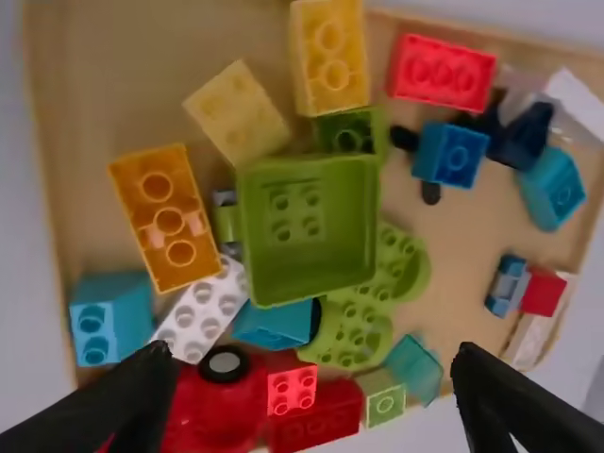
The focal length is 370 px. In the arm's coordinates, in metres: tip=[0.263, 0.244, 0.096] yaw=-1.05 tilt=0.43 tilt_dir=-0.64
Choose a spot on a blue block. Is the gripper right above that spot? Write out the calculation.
Blue block: pixel (111, 304)
Going straight down, the gripper lands at: (238, 256)
Offset right in the image ≈ -0.057 m
Offset up in the image ≈ -0.018 m
Image right, in the arm's axes = (cos(yaw), sin(yaw)) = (cos(-1.05), sin(-1.05)) = (0.498, -0.867)
Image up, in the arm's axes = (-sin(yaw), cos(yaw)) = (0.867, 0.498)
Move = offset right × image right + offset up × image up = -0.057 × (0.498, -0.867) + (-0.018) × (0.867, 0.498) = (-0.044, 0.040) m
Goal = tip + move = (0.263, 0.244) + (-0.044, 0.040) = (0.219, 0.284) m
Length of the move = √((-0.044)² + 0.040²) = 0.059 m
Lined up (within 0.02 m)? 0.059 ≥ 0.02, so no
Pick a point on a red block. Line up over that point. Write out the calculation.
Red block: pixel (432, 71)
Going straight down, the gripper lands at: (238, 256)
Offset right in the image ≈ 0.121 m
Offset up in the image ≈ 0.088 m
Image right, in the arm's axes = (cos(yaw), sin(yaw)) = (cos(-1.05), sin(-1.05)) = (0.498, -0.867)
Image up, in the arm's axes = (-sin(yaw), cos(yaw)) = (0.867, 0.498)
Move = offset right × image right + offset up × image up = 0.121 × (0.498, -0.867) + 0.088 × (0.867, 0.498) = (0.137, -0.061) m
Goal = tip + move = (0.263, 0.244) + (0.137, -0.061) = (0.400, 0.183) m
Length of the move = √(0.137² + (-0.061)²) = 0.150 m
Already lined up (within 0.02 m)? 0.150 ≥ 0.02, so no
